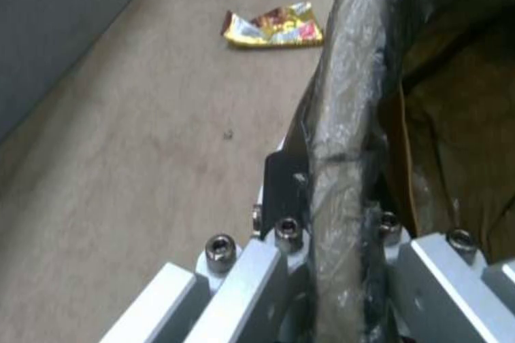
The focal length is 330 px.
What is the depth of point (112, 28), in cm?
76.1
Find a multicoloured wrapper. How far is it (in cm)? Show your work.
Position in the image: (273, 28)
Edges: (222, 32), (317, 23)
Apparent size = √((317 − 222)² + (32 − 23)²) = 95 px
Real size ≈ 18.9 cm
Distance = focal length × real size ÷ apparent size = 330 × 18.9 ÷ 95 = 65.7 cm
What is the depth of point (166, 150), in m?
0.577
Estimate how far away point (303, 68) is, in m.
0.626
